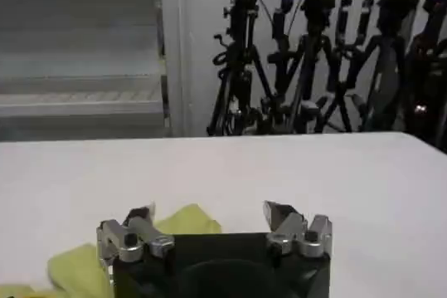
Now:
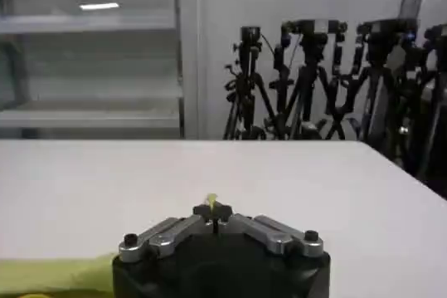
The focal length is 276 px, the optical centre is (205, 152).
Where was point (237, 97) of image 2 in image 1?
[230, 74]
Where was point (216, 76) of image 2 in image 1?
[201, 49]
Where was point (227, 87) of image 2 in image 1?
[215, 61]
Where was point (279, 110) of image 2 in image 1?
[277, 88]
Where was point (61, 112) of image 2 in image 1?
[16, 96]
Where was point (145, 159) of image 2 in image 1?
[124, 170]
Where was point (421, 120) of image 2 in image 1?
[432, 97]
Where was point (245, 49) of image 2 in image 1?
[238, 14]
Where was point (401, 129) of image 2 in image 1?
[417, 108]
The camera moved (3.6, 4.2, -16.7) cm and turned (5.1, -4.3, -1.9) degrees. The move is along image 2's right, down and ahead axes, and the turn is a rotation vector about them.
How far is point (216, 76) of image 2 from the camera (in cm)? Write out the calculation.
Same point in image 1: (201, 49)
Lens distortion: small
Without the rotation = (201, 49) rotated by (-5.1, 4.3, 1.9) degrees = (224, 76)
Parallax in x = 224 - 216 = 8 px, too small to triangulate
Depth ≈ 153.5 cm
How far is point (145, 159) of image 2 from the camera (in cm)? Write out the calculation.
Same point in image 1: (124, 170)
Lens distortion: small
Without the rotation = (124, 170) rotated by (-5.1, 4.3, 1.9) degrees = (144, 192)
Parallax in y = 192 - 159 = 33 px
Pixels from centre = 192 - 152 = 40 px
Depth = (focal length * move down - pixels from centre * move ahead) / parallax = (276 * 4.2 - 40 * (-16.7)) / 33 = (1159.2 - (-668)) / 33 = 1827.2 / 33 = 55.4 cm
